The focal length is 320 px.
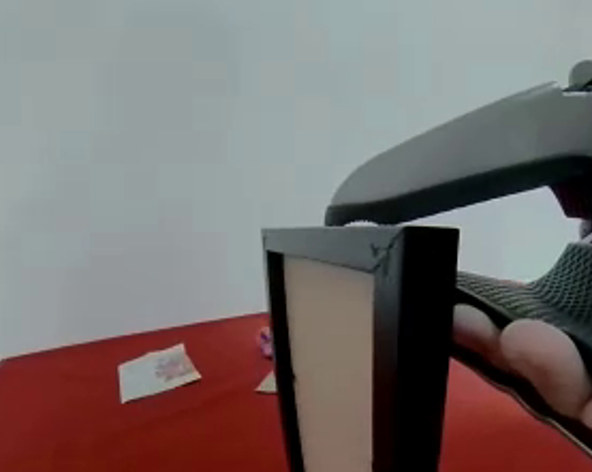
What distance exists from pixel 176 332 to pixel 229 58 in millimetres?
459

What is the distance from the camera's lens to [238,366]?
1.177 feet

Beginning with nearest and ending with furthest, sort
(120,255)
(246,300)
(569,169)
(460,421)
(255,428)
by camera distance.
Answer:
(569,169) < (460,421) < (255,428) < (120,255) < (246,300)

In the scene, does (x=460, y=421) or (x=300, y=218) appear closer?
(x=460, y=421)

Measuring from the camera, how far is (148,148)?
536 mm

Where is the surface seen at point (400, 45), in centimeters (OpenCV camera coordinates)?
(20.6, -44.3, 70.1)

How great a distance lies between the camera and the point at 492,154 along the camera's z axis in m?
0.073

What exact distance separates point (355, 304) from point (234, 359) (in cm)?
32.6

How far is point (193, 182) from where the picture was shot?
1.833 ft

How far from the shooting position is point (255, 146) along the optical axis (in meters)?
0.594

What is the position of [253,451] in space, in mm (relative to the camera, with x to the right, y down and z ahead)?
(-39, 149, 202)

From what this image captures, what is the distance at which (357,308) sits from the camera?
0.092 m

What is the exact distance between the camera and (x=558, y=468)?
0.121 meters

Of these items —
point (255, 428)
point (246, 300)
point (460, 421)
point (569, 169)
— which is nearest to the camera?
point (569, 169)

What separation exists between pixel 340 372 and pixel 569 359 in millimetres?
73

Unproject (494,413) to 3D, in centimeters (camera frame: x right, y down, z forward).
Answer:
(15.8, 14.0, 19.9)

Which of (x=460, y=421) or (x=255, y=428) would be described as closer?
(x=460, y=421)

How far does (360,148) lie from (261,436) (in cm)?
57.5

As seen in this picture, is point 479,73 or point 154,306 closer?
point 154,306

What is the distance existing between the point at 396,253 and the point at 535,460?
202 millimetres

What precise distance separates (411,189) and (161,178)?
0.525 metres

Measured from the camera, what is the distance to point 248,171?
1.937 feet

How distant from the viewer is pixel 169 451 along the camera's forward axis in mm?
210
